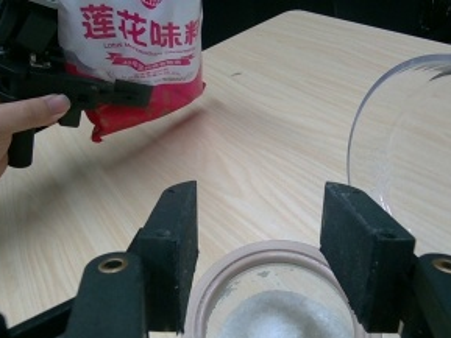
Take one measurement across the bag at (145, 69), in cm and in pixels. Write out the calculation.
Actual size ≈ 12.7 cm
Edges: (68, 71), (201, 68)
Size in pixels = √((201 − 68)² + (71 − 68)²) = 133 px
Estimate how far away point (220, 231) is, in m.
0.289
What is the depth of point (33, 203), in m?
0.357
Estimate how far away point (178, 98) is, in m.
0.364
